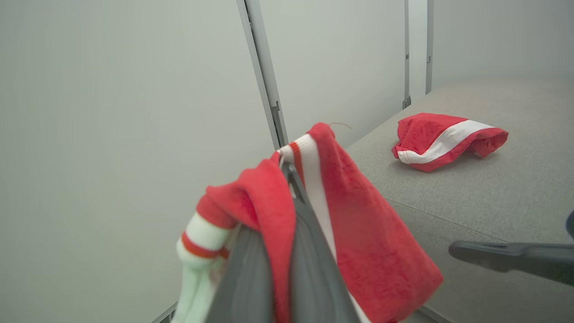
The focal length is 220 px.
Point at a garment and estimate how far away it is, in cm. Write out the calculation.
Pixel: (437, 136)
Edge pixels: (446, 164), (454, 116)
Span in pixels = √((454 − 446)² + (164 − 116)²) = 49 px
Actual span ≈ 10.0 cm
Depth = focal length × actual span / span in pixels = 220 × 10.0 / 49 = 44.9 cm
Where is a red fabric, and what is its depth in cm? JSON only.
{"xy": [389, 272], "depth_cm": 11.8}
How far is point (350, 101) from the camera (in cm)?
106.4
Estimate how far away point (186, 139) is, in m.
0.58
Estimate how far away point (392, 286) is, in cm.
11.9
